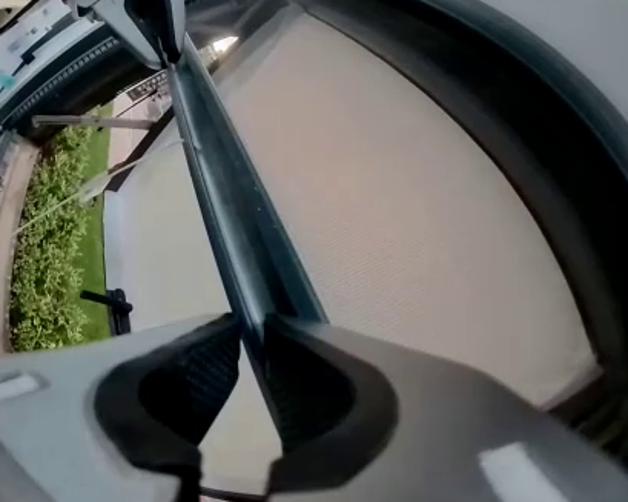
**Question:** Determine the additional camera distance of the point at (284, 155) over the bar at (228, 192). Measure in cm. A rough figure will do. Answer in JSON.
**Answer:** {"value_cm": 22}

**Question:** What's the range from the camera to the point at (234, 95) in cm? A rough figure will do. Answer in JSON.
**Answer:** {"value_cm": 40}

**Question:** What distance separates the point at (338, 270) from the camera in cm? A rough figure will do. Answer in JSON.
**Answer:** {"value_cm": 31}

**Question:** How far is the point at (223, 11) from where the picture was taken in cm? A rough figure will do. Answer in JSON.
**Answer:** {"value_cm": 29}

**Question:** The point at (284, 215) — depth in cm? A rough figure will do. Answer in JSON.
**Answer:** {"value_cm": 34}

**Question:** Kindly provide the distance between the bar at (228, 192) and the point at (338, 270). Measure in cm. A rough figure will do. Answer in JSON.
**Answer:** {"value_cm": 21}

